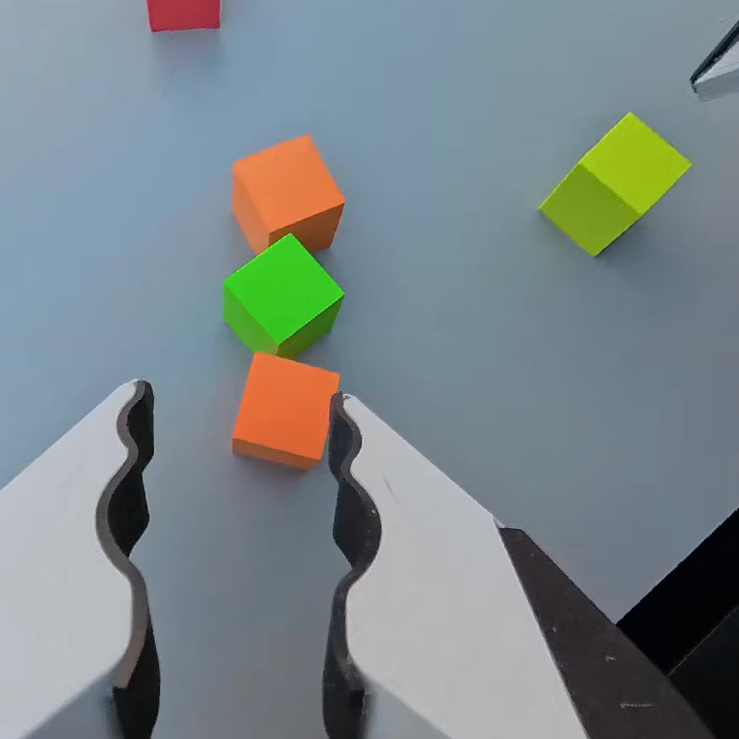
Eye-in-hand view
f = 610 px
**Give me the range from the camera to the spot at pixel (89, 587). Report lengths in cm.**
7.3 cm.

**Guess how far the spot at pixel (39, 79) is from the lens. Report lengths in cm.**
21.3 cm.

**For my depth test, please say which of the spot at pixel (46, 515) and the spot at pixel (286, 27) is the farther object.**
The spot at pixel (286, 27).

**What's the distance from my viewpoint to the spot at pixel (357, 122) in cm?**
23.5 cm.

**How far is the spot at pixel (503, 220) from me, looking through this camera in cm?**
23.5 cm.

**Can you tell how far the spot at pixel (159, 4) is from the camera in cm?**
22.1 cm.

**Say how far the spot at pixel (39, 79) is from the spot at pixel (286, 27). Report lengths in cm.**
9.1 cm.

